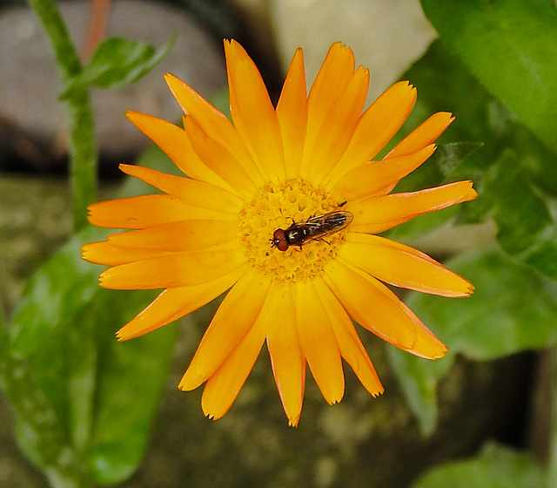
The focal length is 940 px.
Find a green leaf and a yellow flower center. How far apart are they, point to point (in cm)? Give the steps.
Green leaf: pixel (83, 371), depth ≈ 12.2 cm
Yellow flower center: pixel (283, 217), depth ≈ 10.5 cm
Offset in the image plane ≈ 3.2 cm
Depth offset = 12.2 − 10.5 = 1.7 cm
Total distance = √(offset in the image plane² + depth offset²) = √(3.2² + 1.7²) = 3.6 cm
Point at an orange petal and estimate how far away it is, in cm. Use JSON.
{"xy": [173, 270], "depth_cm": 9.5}
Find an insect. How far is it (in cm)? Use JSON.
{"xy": [311, 229], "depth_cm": 10.0}
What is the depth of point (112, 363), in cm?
12.5
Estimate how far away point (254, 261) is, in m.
0.104
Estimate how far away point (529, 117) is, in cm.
9.7
